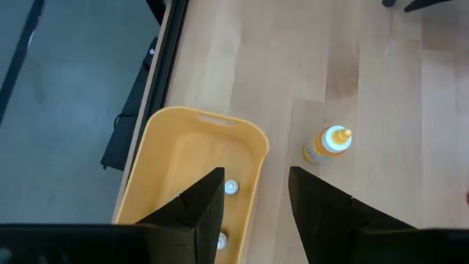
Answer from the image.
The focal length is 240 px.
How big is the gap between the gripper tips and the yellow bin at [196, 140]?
Approx. 24.5 cm

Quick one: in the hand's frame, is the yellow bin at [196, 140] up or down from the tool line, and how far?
7.0 cm down

